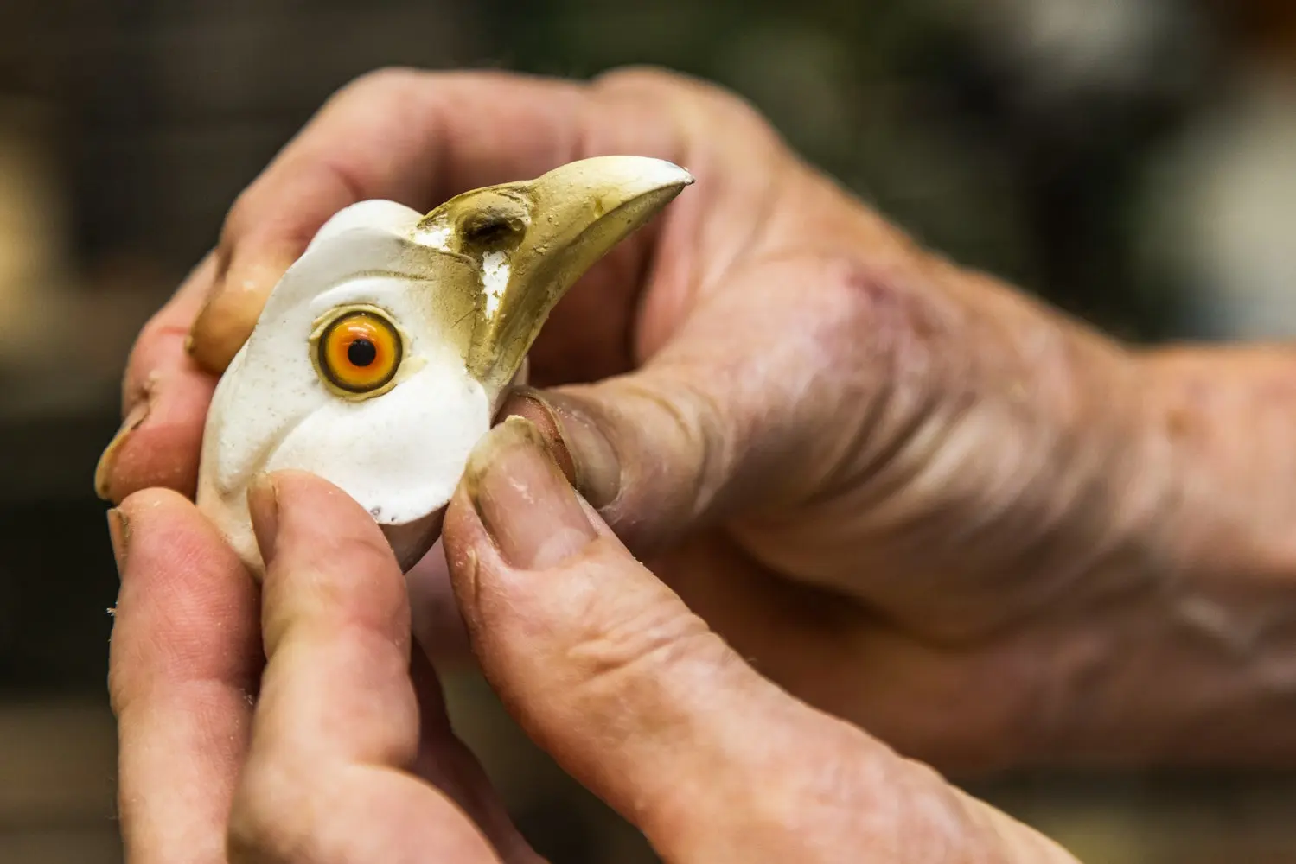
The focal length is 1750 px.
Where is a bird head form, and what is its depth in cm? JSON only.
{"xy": [411, 342], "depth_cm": 21.0}
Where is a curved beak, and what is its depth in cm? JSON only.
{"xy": [547, 244], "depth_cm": 20.8}
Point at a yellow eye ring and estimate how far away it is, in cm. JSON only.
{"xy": [358, 352], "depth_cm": 20.9}
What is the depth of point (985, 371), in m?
0.30
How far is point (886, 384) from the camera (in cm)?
28.5
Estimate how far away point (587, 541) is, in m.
0.20
